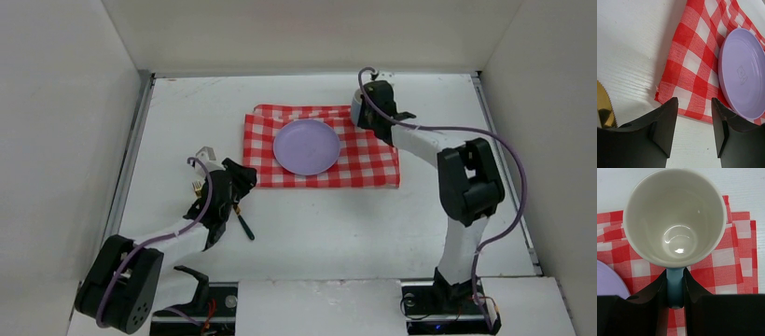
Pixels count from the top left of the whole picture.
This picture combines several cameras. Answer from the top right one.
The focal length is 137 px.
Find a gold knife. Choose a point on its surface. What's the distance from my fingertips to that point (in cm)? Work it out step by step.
Where the fingertips would meet: at (696, 100), depth ≈ 14.9 cm
Gold knife: at (601, 101), depth ≈ 14.5 cm
Forward = object depth − fingertip depth = 14.5 − 14.9 = -0.4 cm
Right of the fingertips ≈ -10.2 cm
Down from the fingertips ≈ 0.1 cm
Total distance = √(forward² + right² + down²) = √((-0.4)² + (-10.2)² + 0.1²) = 10.2 cm
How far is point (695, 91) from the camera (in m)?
0.209
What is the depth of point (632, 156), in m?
0.057
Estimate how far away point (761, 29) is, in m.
0.437
